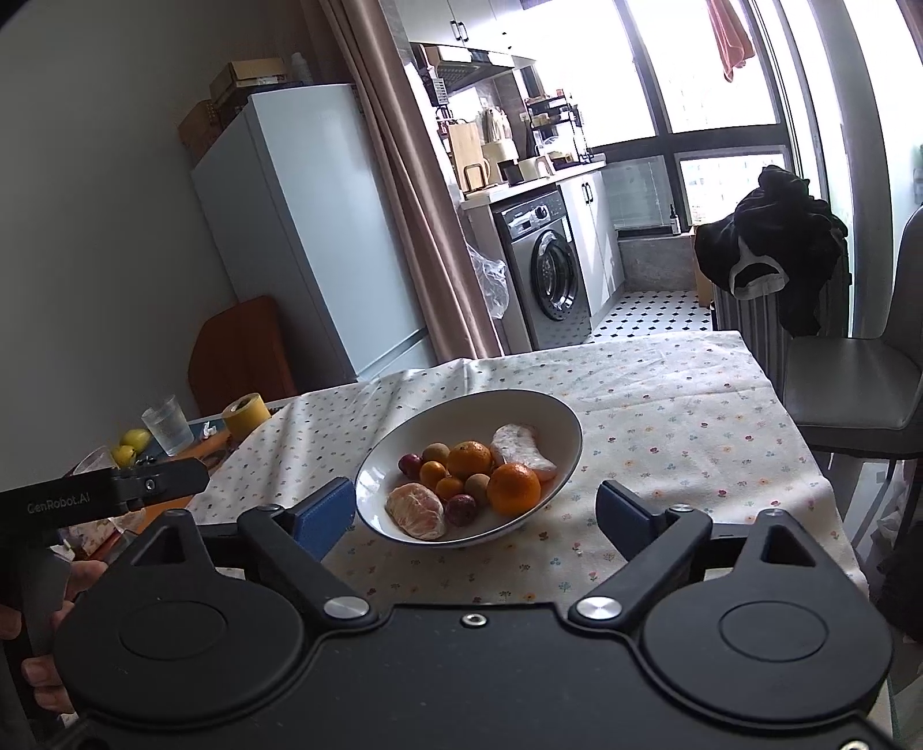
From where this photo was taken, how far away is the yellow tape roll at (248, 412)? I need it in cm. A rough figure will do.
63
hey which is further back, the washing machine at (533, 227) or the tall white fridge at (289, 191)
washing machine
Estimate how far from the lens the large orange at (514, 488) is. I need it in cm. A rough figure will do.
31
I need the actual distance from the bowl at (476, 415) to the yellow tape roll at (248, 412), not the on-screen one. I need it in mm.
415
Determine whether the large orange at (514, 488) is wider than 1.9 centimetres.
yep
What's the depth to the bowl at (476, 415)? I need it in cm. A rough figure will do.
45
